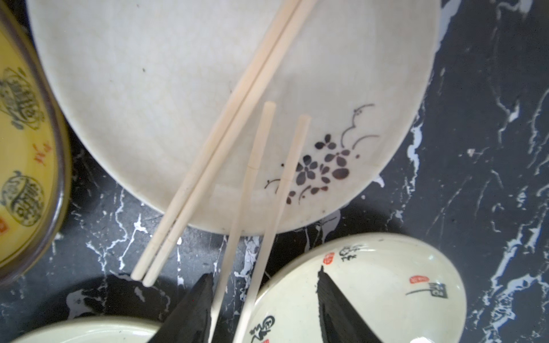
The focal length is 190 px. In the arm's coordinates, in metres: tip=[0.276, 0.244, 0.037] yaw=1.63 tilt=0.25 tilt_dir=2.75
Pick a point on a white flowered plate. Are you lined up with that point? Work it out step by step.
White flowered plate: pixel (149, 89)
Spot straight below the gripper: (272, 260)
Gap right in the image ≈ -0.056 m
Gap up in the image ≈ 0.085 m
Image right, in the arm's axes = (cos(yaw), sin(yaw)) = (cos(1.63), sin(1.63)) = (-0.059, 0.998)
Image up, in the arm's axes = (-sin(yaw), cos(yaw)) = (-0.998, -0.059)
Move = gap right · image right + gap up · image up = -0.056 · (-0.059, 0.998) + 0.085 · (-0.998, -0.059) = (-0.082, -0.061) m
New position = tip + move = (0.276, 0.244) + (-0.082, -0.061) = (0.194, 0.183) m
Distance to move = √((-0.082)² + (-0.061)²) = 0.102 m
Lined up (within 0.02 m)? 0.102 ≥ 0.02, so no
